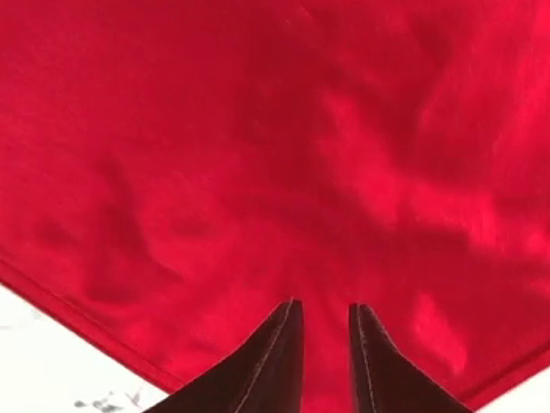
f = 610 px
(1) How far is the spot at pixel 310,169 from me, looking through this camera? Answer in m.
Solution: 0.180 metres
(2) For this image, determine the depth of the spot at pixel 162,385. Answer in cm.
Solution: 21.6 centimetres
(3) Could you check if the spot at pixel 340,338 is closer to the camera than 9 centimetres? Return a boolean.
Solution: False
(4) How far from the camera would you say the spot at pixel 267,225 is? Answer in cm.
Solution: 18.8 centimetres
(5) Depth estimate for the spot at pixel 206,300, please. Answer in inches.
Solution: 7.9 inches
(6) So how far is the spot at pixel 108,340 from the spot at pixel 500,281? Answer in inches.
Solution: 5.2 inches
